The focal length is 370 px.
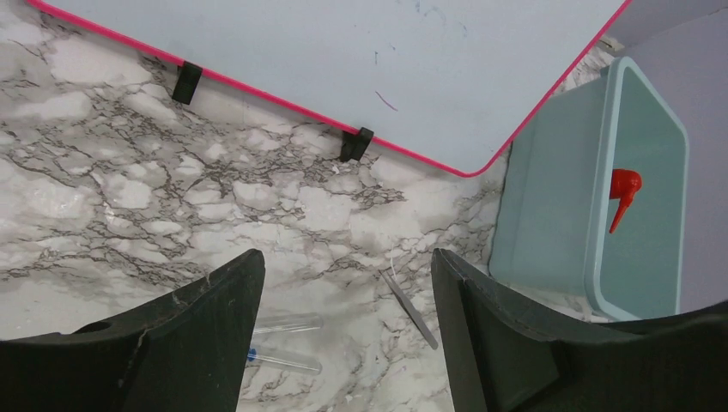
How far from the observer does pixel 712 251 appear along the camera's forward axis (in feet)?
2.08

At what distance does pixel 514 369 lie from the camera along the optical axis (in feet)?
0.23

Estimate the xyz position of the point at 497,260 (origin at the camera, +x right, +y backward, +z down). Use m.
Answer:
(0.163, -0.464, 0.063)

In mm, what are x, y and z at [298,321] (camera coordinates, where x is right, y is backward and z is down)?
(-62, -335, 100)

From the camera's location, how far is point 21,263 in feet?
0.77

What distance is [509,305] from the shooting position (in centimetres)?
8.9

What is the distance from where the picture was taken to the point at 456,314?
11.3 cm

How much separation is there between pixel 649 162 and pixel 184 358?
63.9cm

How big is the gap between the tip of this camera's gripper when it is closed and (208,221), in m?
0.19

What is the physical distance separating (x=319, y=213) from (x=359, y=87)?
12.0 cm

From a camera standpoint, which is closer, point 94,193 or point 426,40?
point 94,193

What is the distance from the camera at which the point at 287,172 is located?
0.34 meters

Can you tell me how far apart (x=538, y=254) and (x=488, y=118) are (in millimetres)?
162

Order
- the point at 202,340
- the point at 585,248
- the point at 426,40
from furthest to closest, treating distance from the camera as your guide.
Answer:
1. the point at 585,248
2. the point at 426,40
3. the point at 202,340

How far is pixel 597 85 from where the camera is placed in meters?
0.42

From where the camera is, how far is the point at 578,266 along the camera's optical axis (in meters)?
0.36

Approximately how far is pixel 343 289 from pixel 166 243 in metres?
0.16

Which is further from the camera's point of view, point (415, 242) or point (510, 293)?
point (415, 242)

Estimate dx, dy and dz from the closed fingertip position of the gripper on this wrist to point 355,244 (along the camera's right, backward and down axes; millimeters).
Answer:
(-4, -224, 15)

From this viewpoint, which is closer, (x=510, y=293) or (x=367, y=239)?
(x=510, y=293)

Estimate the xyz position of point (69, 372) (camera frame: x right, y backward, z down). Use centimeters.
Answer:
(-4.0, -5.0, 2.2)

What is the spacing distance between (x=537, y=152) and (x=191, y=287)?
0.46 meters

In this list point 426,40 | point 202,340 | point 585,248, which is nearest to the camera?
point 202,340

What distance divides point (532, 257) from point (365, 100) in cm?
25.8

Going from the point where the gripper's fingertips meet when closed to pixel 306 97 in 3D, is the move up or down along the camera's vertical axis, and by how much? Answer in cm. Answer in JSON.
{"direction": "up", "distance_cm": 11.3}

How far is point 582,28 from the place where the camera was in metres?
0.33

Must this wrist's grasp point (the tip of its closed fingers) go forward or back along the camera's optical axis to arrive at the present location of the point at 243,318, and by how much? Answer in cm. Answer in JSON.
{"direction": "back", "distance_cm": 2.8}
